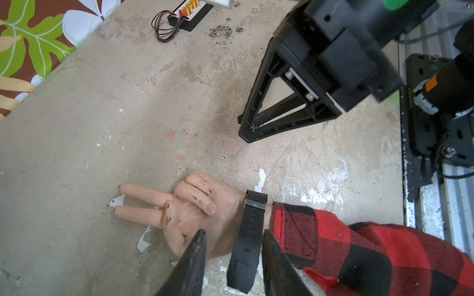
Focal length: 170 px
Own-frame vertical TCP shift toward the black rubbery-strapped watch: Down
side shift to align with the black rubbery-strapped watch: Right 0.4 inches
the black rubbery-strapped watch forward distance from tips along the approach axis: 0.9 inches
